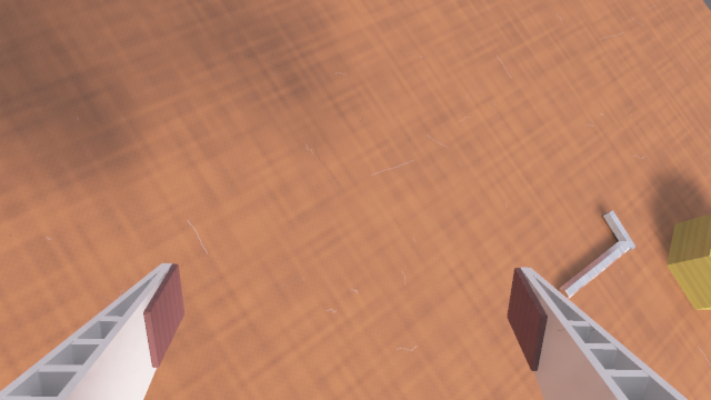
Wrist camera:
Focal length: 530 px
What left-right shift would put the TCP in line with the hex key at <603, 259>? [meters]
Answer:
Right: 0.104 meters
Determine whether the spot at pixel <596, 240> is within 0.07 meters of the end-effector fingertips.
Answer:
Nope
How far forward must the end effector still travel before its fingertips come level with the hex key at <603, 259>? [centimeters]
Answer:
8.5 centimeters
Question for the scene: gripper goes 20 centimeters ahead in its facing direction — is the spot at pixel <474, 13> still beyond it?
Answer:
Nope
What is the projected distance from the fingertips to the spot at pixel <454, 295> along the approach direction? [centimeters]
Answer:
6.0 centimeters
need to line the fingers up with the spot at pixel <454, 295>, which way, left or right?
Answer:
Right
